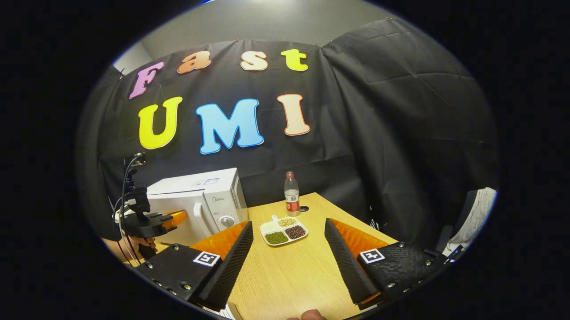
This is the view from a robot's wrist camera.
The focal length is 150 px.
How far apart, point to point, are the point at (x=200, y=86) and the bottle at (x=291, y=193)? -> roughly 82.3 cm
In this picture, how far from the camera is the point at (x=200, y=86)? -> The point at (x=200, y=86) sits about 59.6 cm away.
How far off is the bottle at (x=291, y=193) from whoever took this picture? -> It's 56.7 cm away.
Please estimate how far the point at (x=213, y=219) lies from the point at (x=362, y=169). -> About 86.0 cm.
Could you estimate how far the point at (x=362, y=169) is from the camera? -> 82.8 cm or so.
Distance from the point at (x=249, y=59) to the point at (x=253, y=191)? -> Straight line: 94.8 cm.
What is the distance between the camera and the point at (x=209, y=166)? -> Approximately 66.3 cm.
